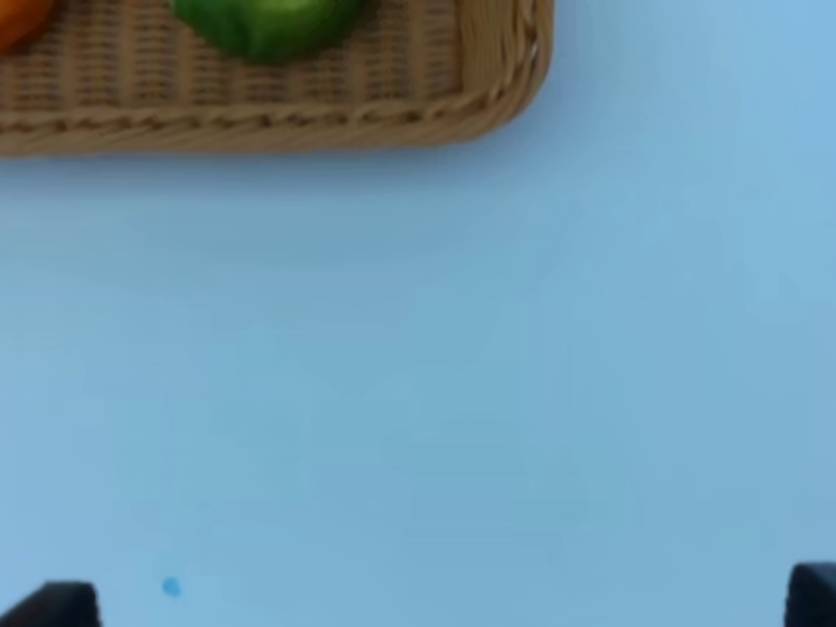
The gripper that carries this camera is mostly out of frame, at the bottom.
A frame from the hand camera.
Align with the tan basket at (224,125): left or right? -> Pretty sure it's left.
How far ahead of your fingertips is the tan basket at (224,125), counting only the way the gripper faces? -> About 9.9 in along the axis.
